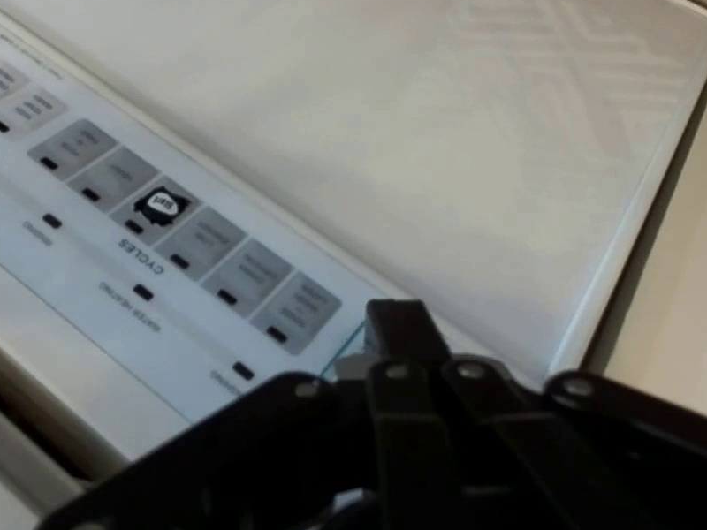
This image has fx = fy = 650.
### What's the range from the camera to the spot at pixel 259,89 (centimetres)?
26

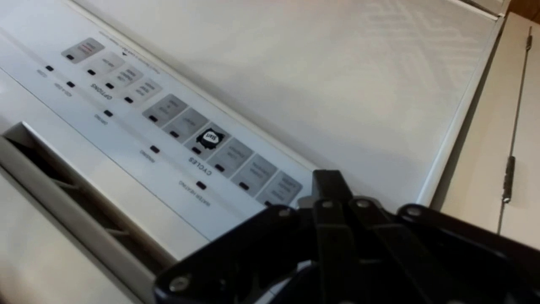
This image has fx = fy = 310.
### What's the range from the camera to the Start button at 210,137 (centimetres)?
19

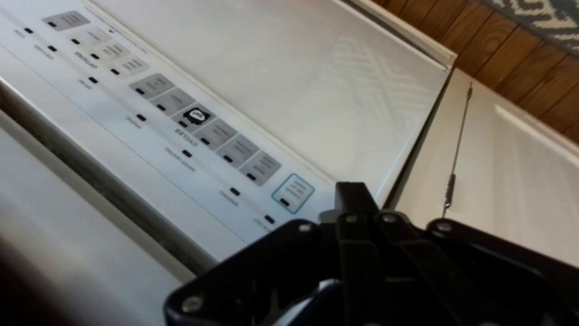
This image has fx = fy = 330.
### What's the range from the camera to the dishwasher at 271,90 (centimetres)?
28

